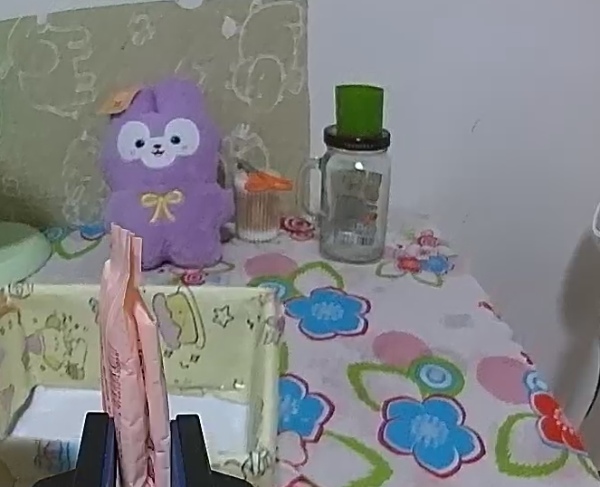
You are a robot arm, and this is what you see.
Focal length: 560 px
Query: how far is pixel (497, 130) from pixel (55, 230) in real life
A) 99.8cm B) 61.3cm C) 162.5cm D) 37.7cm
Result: B
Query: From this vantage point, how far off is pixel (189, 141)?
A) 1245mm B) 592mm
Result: B
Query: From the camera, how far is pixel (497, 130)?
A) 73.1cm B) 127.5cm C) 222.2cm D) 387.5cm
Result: A
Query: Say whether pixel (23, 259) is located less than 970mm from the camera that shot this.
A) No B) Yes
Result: B
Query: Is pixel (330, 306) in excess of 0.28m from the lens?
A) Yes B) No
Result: A
